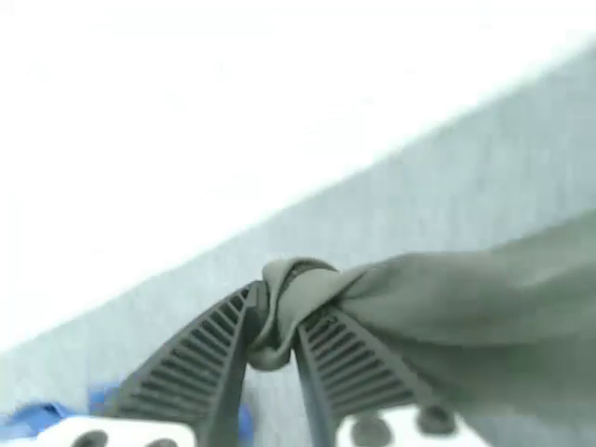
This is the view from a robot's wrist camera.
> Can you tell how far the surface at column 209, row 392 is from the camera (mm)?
87 mm
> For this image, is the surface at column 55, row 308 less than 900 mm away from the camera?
Yes
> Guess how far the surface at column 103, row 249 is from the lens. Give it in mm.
555 mm
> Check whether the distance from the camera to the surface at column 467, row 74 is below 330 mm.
No
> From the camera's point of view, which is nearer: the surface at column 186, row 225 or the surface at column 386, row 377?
The surface at column 386, row 377
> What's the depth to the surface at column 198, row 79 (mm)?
483 mm
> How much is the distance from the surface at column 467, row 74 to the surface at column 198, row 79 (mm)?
394 mm
